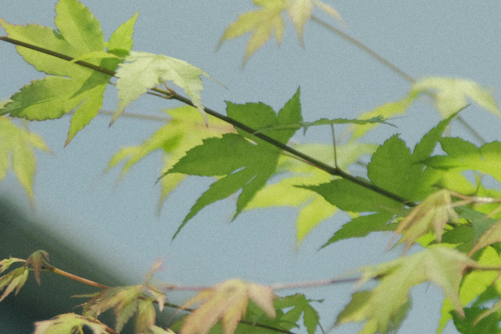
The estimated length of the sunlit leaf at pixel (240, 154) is 7.3 centimeters.
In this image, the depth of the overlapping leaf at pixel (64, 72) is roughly 38.6 centimeters.
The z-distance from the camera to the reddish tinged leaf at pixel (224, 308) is 34.2 centimeters.
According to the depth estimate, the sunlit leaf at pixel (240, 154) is 39.4 centimeters from the camera.
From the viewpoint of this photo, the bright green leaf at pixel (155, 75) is 36.4 centimeters away.
